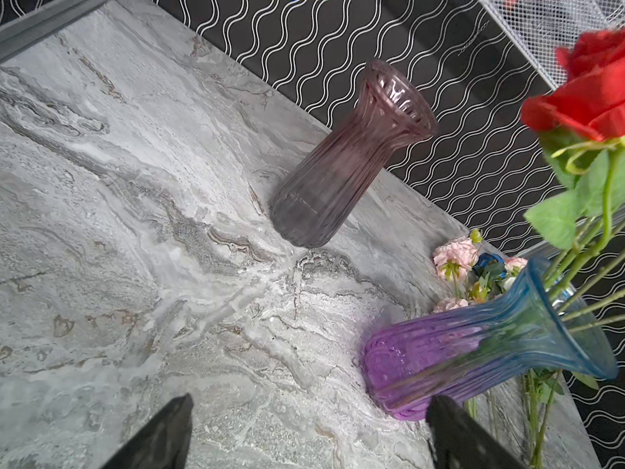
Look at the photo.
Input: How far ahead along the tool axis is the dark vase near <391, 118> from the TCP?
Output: Approx. 23.2 cm.
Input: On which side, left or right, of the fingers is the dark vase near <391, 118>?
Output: Should be right.
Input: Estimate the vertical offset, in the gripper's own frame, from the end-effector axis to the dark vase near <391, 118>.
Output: Move the gripper 6.7 cm up.
